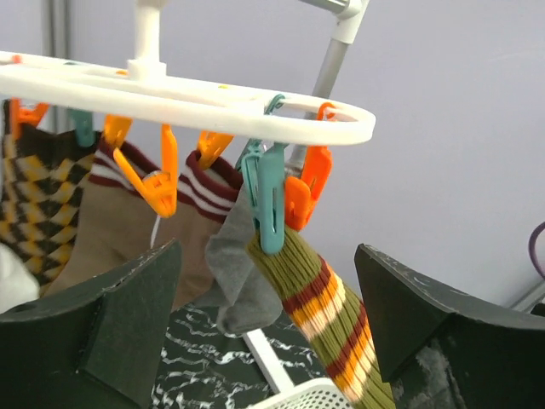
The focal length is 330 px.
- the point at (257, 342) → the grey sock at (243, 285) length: 31.7 centimeters
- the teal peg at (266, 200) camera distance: 18.4 centimeters
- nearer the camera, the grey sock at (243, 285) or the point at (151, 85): The point at (151, 85)
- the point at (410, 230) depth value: 67.0 centimeters
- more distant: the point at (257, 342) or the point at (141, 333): The point at (257, 342)
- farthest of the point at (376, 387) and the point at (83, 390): The point at (376, 387)
